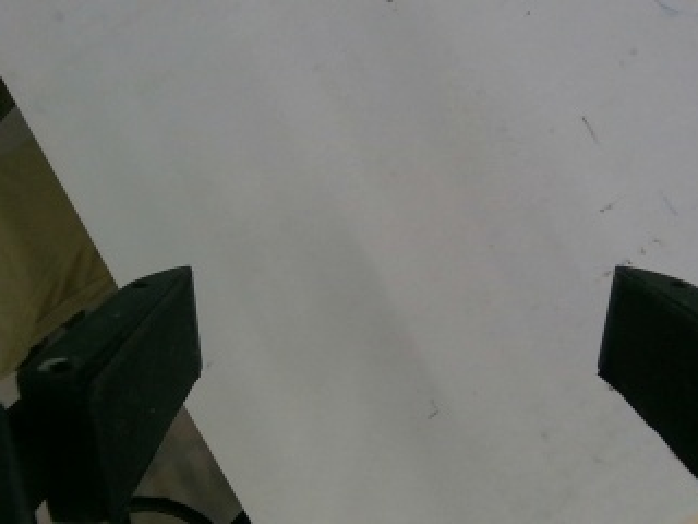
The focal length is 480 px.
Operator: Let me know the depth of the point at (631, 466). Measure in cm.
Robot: Somewhere near 22cm.
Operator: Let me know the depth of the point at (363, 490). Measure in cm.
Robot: Somewhere near 22cm.
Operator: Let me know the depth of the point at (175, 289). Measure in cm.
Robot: Somewhere near 9cm.
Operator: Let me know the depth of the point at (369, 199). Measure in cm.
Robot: Somewhere near 23cm.
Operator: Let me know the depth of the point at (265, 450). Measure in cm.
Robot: Somewhere near 22cm.
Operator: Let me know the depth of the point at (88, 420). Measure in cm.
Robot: Somewhere near 6cm.
